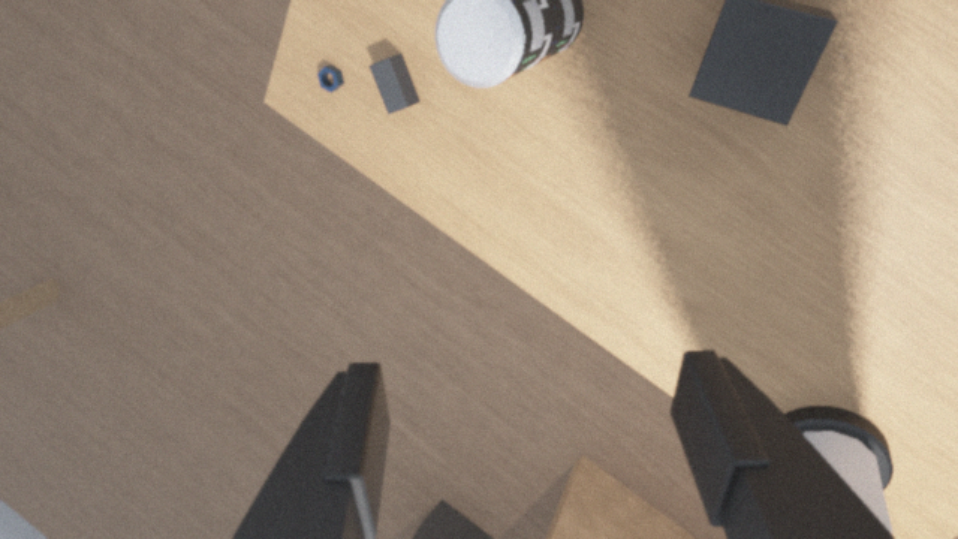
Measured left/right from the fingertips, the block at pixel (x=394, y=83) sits 7 cm to the left.
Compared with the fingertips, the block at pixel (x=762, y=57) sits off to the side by 16 cm to the right.
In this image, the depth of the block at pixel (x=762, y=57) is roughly 34 cm.
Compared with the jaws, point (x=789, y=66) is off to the right.
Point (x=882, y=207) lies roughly 38 cm from the fingertips.
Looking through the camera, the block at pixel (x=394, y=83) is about 48 cm away.
